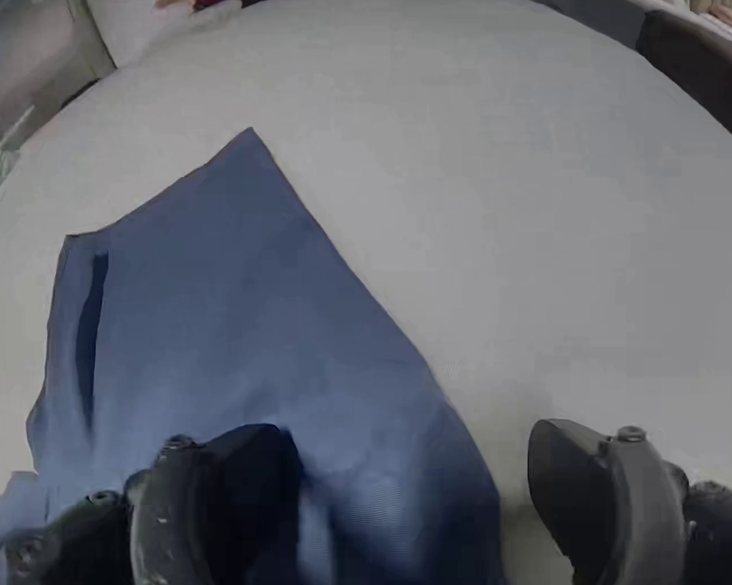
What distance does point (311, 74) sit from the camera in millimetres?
241

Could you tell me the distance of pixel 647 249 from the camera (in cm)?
11.4

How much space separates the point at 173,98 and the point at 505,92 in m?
0.35

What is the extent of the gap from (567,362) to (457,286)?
2.01 inches

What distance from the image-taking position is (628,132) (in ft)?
0.51

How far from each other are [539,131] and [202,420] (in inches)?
9.15

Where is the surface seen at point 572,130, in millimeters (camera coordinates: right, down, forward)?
(129, -105, 161)

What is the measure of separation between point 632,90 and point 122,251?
422 mm

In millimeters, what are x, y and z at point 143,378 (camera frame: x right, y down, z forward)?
(-103, 39, 124)

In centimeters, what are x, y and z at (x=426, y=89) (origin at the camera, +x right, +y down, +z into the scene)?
(4.0, -14.6, 19.9)

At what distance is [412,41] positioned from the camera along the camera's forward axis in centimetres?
25.8

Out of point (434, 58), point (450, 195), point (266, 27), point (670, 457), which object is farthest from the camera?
point (266, 27)

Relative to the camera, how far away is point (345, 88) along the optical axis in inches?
8.47

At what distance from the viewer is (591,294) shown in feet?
0.36

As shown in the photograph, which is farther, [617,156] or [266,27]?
[266,27]

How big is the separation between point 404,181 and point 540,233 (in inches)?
2.76

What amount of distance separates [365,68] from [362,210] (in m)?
0.17

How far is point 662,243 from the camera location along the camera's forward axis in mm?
114

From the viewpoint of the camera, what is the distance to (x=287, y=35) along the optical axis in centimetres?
33.5

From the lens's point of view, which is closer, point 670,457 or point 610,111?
point 670,457

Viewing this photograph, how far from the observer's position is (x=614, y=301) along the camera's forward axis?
0.11 m

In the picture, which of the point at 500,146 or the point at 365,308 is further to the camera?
the point at 500,146

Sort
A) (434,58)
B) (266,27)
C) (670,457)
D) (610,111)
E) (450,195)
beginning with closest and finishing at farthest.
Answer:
(670,457) < (450,195) < (610,111) < (434,58) < (266,27)
